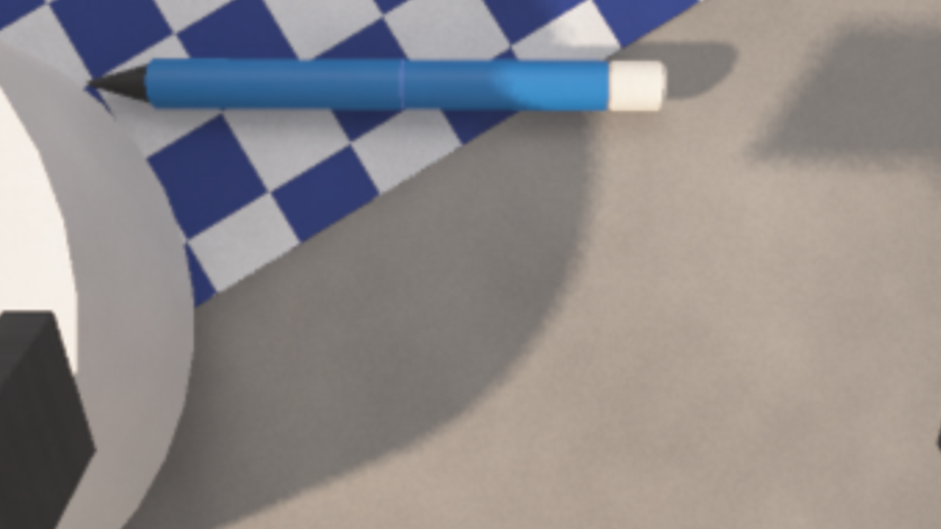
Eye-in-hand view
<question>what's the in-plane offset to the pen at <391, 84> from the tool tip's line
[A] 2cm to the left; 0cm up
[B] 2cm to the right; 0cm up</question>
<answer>A</answer>
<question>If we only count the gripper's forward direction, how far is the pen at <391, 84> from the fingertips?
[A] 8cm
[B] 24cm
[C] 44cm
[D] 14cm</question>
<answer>A</answer>
